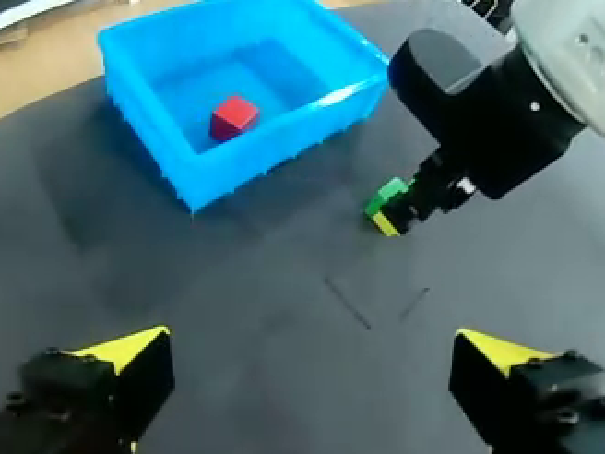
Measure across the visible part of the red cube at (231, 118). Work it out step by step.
Real size ≈ 4.2 cm
Edge pixels: (213, 137), (248, 102)
Size in pixels = √((248 − 213)² + (137 − 102)²) = 49 px
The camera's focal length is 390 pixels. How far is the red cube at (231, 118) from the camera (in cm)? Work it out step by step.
Depth = focal length × real size ÷ size in pixels = 390 × 4.2 ÷ 49 = 33.4 cm
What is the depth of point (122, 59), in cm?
25.9
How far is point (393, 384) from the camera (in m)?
0.255
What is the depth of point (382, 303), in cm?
29.1
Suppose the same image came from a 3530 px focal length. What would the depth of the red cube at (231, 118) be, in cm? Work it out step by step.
Depth = focal length × real size ÷ size in pixels = 3530 × 4.2 ÷ 49 = 302.6 cm
